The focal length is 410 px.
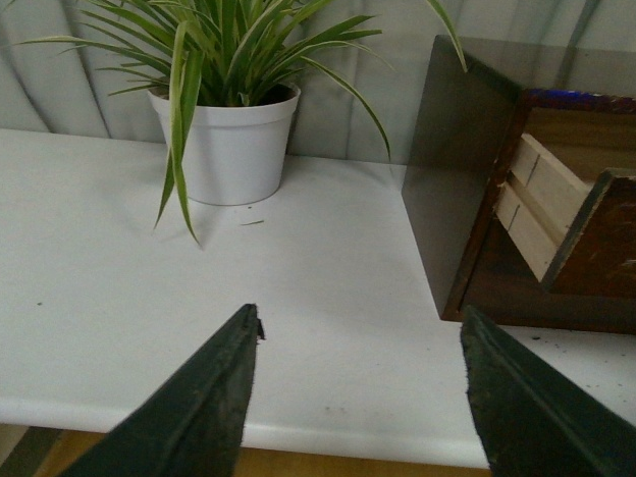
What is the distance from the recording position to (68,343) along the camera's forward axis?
1.050 ft

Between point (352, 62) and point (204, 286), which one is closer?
point (204, 286)

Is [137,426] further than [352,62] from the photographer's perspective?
No

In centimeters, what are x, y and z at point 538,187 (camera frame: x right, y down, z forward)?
(13.9, -3.2, 25.5)

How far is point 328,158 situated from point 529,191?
432 millimetres

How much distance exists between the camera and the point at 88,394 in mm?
284

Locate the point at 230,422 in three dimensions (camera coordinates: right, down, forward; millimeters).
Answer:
(-17, 37, 80)

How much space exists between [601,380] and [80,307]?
44.5 cm

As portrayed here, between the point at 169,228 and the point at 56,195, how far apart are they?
17.4 centimetres

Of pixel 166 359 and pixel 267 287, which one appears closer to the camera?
pixel 166 359

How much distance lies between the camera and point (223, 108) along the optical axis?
16.72 inches

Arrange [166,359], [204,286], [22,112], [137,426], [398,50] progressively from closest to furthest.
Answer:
[137,426] < [166,359] < [204,286] < [398,50] < [22,112]

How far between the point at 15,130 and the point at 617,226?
82.7 cm

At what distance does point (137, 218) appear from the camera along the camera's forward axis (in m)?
0.481

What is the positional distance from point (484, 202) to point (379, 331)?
5.52 inches

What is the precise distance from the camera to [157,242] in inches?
17.50

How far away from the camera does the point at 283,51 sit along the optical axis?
18.98 inches

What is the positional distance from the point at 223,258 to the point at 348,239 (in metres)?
0.146

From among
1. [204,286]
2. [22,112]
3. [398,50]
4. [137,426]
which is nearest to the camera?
[137,426]

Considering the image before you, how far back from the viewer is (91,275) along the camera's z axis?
1.281 feet

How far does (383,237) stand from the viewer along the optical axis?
488 millimetres

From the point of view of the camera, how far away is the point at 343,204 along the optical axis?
55.1 centimetres

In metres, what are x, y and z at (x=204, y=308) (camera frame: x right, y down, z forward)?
(-0.102, 0.063, 0.365)
